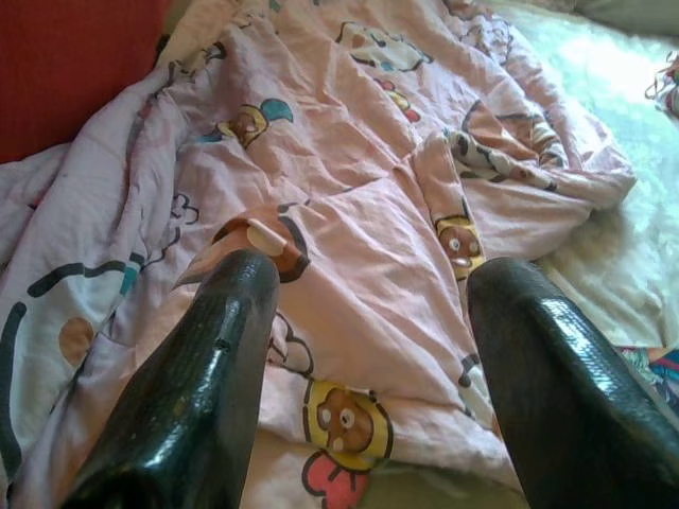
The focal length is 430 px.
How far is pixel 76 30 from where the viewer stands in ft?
1.335

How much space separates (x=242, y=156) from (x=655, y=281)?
544 mm

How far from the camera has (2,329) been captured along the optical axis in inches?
11.76

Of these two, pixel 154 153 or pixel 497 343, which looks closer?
pixel 497 343

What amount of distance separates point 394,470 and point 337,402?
7.3 cm

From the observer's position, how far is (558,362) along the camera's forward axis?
6.4cm

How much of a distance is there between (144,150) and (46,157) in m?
0.091

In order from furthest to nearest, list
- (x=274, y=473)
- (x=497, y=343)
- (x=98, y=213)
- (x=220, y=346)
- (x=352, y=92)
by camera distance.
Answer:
(x=352, y=92)
(x=98, y=213)
(x=274, y=473)
(x=497, y=343)
(x=220, y=346)

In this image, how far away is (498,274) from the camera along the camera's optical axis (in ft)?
0.309

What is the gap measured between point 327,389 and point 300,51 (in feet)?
1.951

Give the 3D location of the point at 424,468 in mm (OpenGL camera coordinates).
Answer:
(66, -172, -350)

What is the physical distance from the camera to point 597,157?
636mm

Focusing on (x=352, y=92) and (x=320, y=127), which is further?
(x=352, y=92)

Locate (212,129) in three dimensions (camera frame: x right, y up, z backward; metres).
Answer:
(-0.169, 0.164, -0.558)

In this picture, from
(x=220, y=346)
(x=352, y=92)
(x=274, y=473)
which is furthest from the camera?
(x=352, y=92)

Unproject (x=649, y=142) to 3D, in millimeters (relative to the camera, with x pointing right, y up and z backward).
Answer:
(577, 214, -805)

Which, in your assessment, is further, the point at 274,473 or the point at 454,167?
the point at 454,167

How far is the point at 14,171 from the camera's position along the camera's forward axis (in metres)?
0.393

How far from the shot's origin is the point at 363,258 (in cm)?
39.6

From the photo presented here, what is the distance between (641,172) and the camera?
730 millimetres

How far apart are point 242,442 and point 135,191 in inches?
15.95

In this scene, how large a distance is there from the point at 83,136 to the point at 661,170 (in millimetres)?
874

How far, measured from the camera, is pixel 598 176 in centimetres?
55.2
